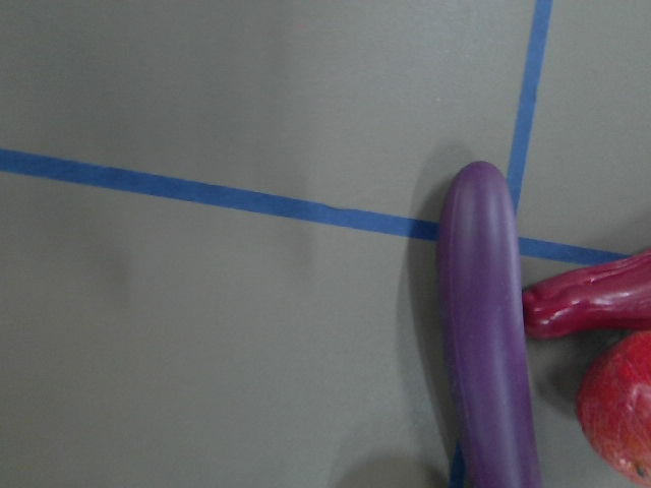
From the viewpoint of this photo, the spot at pixel <540, 325> is 0.243 m away.
The spot at pixel <11, 291> is at a depth of 0.217 m.
Straight-line distance, the spot at pixel <11, 291> to the spot at pixel <540, 325>: 0.257 m.
The spot at pixel <495, 36> sits 0.247 m from the camera.
The image puts the spot at pixel <318, 100> at a depth of 0.233 m.
The spot at pixel <152, 28> lies at roughly 0.216 m from the camera.
